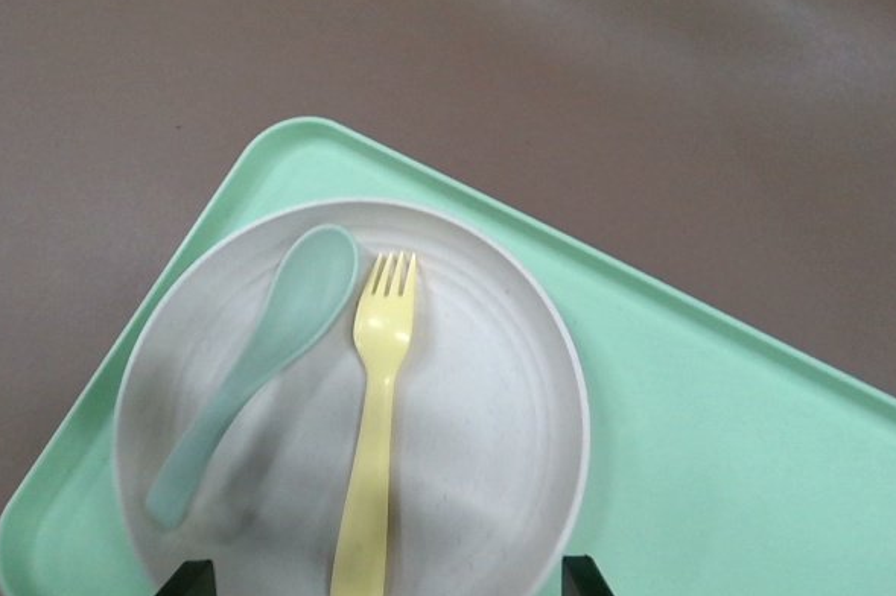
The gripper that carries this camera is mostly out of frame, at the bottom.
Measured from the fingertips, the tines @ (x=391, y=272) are 13.8 cm away.
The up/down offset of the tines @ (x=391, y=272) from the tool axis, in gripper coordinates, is 8.6 cm up.
